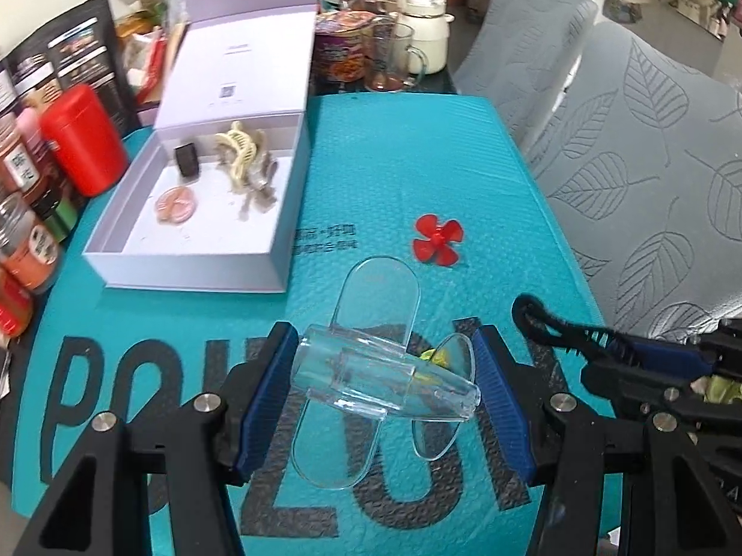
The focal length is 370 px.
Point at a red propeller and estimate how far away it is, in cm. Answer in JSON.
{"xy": [437, 242], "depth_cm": 34.8}
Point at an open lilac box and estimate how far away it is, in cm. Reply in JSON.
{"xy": [191, 218], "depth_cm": 39.6}
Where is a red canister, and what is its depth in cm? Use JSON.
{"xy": [83, 149], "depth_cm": 38.4}
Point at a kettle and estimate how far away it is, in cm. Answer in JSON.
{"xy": [422, 20], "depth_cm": 54.8}
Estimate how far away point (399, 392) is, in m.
0.10
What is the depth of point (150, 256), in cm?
29.6
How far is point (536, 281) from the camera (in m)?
0.34
